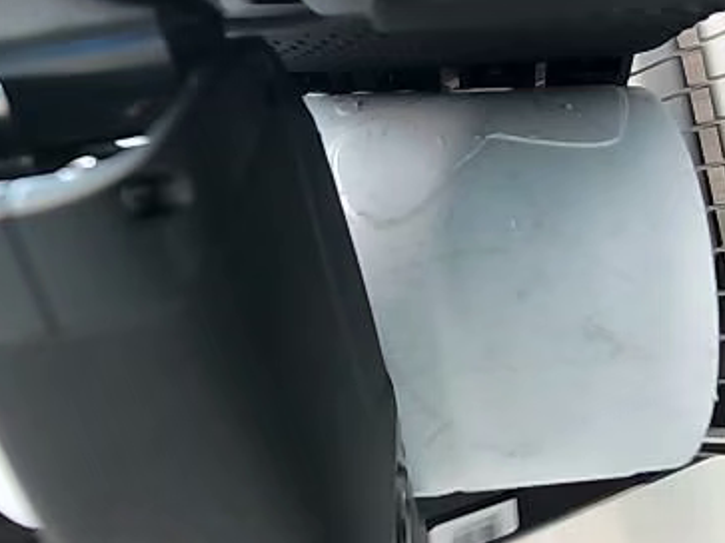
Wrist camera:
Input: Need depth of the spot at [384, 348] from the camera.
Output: 3.6 in
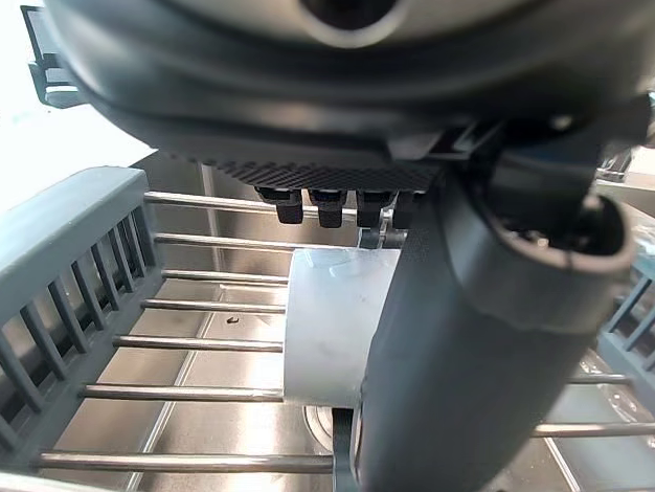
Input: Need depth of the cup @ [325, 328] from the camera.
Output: 4.5 in
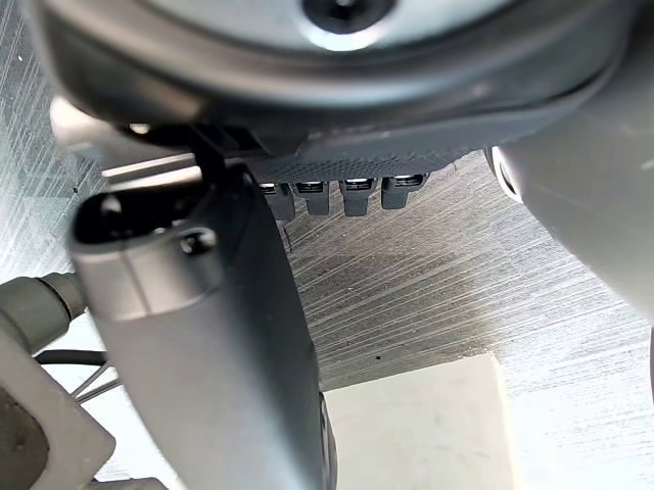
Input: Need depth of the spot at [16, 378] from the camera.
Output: 7.0 in
